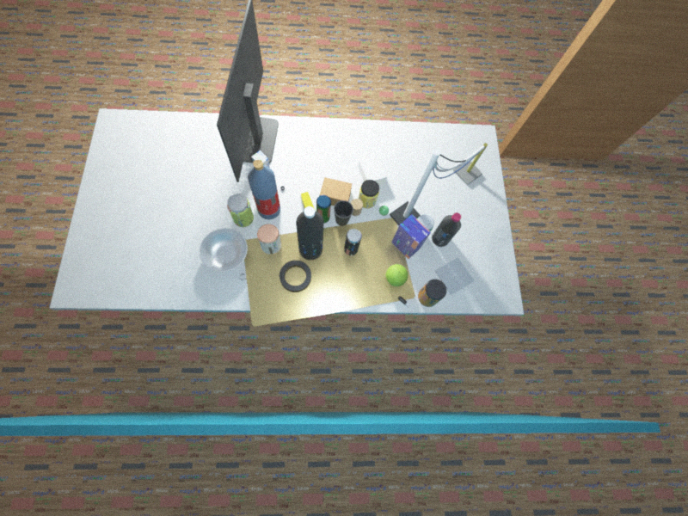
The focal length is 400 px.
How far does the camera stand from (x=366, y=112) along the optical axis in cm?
248.3

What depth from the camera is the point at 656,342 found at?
2.10 m

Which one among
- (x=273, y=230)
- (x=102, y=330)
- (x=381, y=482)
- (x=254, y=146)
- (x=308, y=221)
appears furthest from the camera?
(x=102, y=330)

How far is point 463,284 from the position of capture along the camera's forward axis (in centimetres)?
147.2

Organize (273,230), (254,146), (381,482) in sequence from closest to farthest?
(273,230) → (254,146) → (381,482)

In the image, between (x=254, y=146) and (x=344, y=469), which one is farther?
(x=344, y=469)

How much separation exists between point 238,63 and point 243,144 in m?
0.28

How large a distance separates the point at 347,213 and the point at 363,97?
4.313 feet

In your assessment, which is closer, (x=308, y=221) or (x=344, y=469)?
(x=308, y=221)

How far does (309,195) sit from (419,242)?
1.483 feet

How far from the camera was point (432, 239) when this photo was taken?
152.4cm

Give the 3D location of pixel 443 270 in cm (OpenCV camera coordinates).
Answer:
(36.6, 4.6, 148.5)

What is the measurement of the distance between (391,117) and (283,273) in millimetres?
1494

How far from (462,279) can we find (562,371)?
991 mm

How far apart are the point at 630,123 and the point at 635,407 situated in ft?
4.81

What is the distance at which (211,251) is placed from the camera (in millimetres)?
1448

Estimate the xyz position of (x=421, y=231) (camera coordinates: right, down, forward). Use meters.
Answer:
(0.263, -0.089, 1.360)

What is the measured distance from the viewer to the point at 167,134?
5.283 feet

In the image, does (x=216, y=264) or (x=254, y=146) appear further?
(x=254, y=146)

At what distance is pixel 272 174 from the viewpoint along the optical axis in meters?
1.30

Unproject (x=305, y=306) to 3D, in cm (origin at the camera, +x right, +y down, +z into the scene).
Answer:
(-13.4, 17.0, 140.9)

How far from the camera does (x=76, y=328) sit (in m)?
1.94

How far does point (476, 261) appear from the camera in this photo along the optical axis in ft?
4.96
